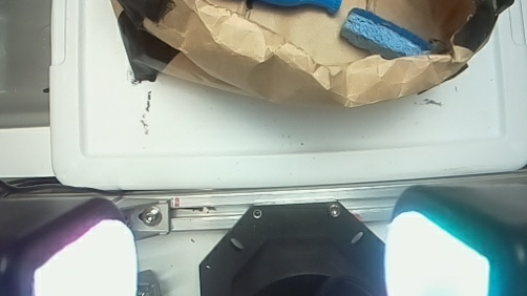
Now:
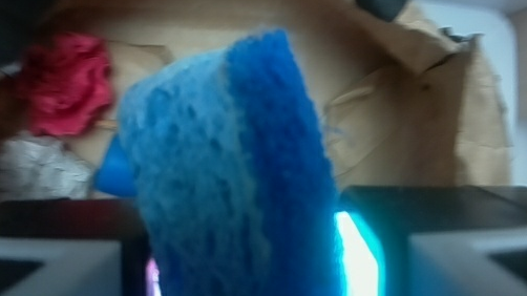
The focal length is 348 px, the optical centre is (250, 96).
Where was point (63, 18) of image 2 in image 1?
out of view
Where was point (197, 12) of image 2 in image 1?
out of view
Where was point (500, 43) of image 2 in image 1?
out of view
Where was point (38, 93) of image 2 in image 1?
out of view
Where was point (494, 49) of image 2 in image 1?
out of view
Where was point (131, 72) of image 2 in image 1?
out of view
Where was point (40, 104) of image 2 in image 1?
out of view
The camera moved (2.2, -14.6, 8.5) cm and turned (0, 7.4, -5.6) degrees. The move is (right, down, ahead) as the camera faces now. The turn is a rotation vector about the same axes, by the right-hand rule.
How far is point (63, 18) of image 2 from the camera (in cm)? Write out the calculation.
Same point in image 1: out of view, so can't triangulate
Depth by eye ≈ 18.9 cm
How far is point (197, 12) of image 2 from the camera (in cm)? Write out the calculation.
Same point in image 1: out of view, so can't triangulate
Depth by eye ≈ 21.2 cm
